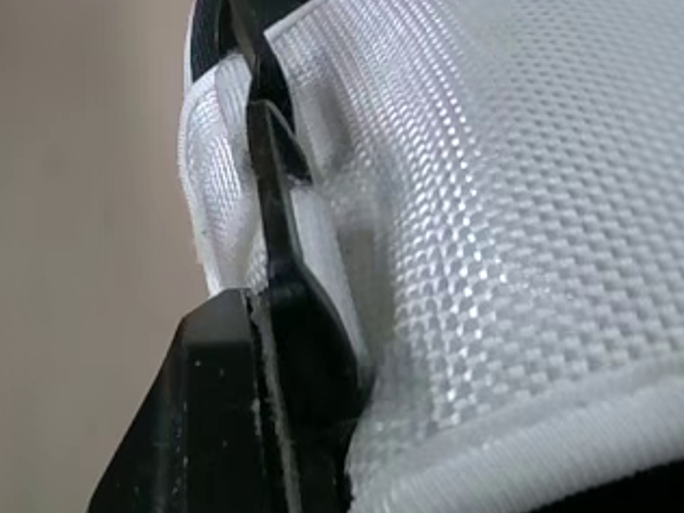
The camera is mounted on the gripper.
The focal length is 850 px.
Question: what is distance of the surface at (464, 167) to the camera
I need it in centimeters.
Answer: 7.7 centimeters

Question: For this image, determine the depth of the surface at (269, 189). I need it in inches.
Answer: 3.3 inches

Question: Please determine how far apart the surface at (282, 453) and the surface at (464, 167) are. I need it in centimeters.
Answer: 3.1 centimeters

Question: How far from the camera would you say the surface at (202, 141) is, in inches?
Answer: 4.5 inches

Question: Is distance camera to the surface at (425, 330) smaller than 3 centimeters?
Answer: No

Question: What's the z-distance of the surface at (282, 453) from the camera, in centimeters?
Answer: 6.1 centimeters

